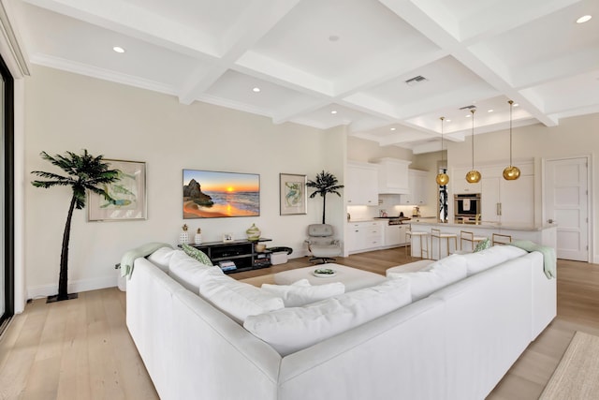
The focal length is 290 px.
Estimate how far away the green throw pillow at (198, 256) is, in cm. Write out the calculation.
Edges: (179, 246), (212, 264)
True span ≈ 40.5 cm
Span in the image = sqrt((212 - 179)^2 + (264 - 246)^2) = 38 px
Depth = focal length * true span / span in the image = 290 * 40.5 / 38 = 309.1 cm
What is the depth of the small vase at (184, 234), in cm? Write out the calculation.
Edges: (183, 223), (185, 244)
True span ≈ 34.3 cm
Span in the image = sqrt((185 - 183)^2 + (244 - 223)^2) = 21 px
Depth = focal length * true span / span in the image = 290 * 34.3 / 21 = 473.7 cm
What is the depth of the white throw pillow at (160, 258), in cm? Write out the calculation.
Edges: (174, 249), (164, 272)
True span ≈ 22.0 cm
Span in the image = sqrt((174 - 164)^2 + (272 - 249)^2) = 25 px
Depth = focal length * true span / span in the image = 290 * 22.0 / 25 = 255.2 cm
